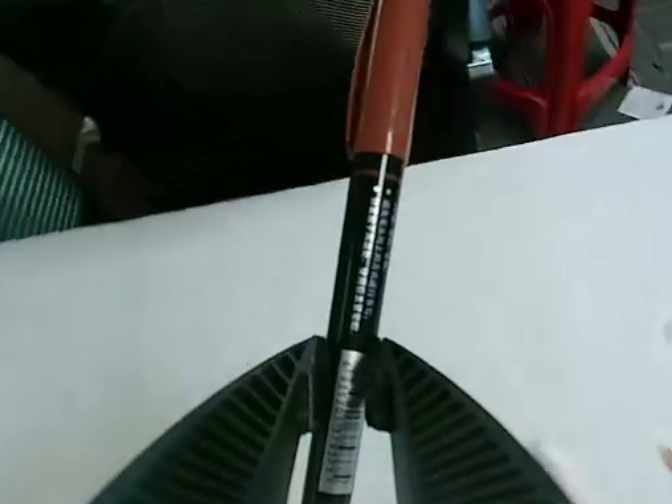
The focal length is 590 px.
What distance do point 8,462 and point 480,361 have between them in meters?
0.315

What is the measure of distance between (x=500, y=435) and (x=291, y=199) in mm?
362

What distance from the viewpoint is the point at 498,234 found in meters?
0.406

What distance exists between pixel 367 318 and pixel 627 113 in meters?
1.346

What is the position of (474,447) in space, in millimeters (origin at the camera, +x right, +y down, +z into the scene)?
(23, 32, 98)

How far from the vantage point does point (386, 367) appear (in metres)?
0.126

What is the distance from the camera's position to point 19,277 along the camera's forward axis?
46.9 centimetres

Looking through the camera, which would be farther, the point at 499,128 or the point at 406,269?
the point at 499,128

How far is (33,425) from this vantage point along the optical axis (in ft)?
1.344

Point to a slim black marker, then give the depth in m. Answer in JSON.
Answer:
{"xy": [375, 205], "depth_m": 0.139}

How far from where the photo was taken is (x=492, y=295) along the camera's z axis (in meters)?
0.387

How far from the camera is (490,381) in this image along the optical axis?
36.4 cm

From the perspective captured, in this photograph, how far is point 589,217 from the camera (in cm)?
39.7

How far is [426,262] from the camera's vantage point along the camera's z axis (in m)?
0.408

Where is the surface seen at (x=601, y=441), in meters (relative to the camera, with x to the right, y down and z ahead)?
(0.153, 0.109, 0.337)

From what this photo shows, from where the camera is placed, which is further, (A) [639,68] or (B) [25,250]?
(A) [639,68]

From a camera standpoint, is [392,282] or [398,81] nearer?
[398,81]

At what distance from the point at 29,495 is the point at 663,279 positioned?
1.392ft
